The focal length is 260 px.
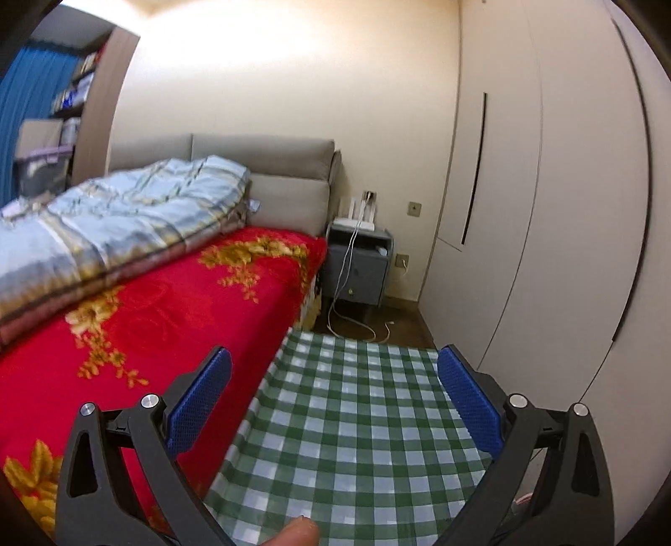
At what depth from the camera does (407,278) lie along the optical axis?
1.668 m

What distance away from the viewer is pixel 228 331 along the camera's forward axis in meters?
0.427

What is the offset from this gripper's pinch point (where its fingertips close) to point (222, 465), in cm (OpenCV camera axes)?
(-15.5, 23.1, 12.9)

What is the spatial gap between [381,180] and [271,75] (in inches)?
40.63

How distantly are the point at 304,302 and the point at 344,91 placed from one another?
52.03 inches

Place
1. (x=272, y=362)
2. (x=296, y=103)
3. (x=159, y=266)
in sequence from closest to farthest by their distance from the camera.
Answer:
1. (x=272, y=362)
2. (x=159, y=266)
3. (x=296, y=103)

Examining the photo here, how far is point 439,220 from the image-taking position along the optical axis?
4.968ft

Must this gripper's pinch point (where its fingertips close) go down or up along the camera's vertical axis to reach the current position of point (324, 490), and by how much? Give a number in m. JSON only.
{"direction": "down", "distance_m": 0.277}

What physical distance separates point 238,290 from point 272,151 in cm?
94.5

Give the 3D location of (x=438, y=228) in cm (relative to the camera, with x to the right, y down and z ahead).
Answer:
(65.3, -28.8, 152.6)

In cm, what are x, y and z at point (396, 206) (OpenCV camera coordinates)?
(38.3, -41.6, 153.8)

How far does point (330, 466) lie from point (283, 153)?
132.9 centimetres

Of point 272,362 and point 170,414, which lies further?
point 272,362

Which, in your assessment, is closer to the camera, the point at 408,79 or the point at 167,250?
the point at 167,250

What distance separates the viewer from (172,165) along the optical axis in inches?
44.37

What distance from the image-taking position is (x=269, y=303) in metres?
0.589

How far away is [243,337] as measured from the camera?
0.436m

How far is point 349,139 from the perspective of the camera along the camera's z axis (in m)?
1.424

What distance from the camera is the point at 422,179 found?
1476 mm

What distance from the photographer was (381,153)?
4.738ft

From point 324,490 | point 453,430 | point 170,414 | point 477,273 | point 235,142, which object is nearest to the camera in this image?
point 170,414

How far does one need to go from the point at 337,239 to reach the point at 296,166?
444 millimetres

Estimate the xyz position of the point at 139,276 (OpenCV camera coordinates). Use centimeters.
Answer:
(-48.2, 0.8, 50.3)

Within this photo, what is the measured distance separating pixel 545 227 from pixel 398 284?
1164 mm

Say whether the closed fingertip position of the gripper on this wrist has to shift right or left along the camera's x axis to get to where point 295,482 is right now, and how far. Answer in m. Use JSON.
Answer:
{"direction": "left", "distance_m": 0.057}

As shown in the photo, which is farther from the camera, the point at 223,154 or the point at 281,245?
the point at 223,154

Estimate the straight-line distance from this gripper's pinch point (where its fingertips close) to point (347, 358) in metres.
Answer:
0.512
